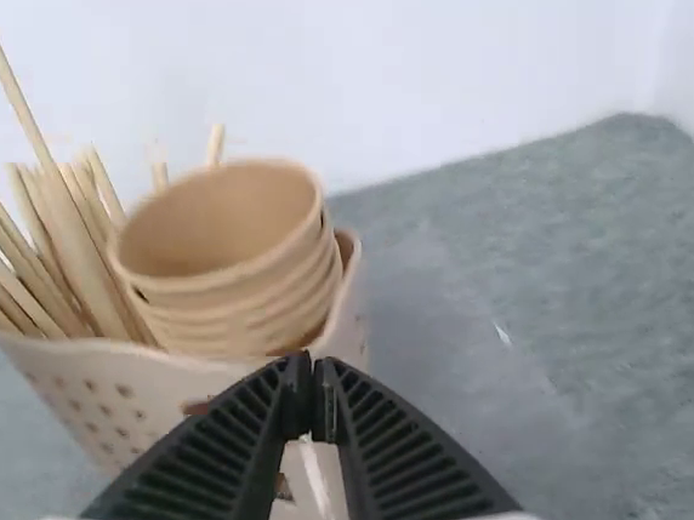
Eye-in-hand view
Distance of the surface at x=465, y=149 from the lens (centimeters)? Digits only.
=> 57.4
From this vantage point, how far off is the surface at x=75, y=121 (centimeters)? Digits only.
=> 44.3
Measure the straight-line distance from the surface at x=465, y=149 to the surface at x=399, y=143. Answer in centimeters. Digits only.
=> 7.7
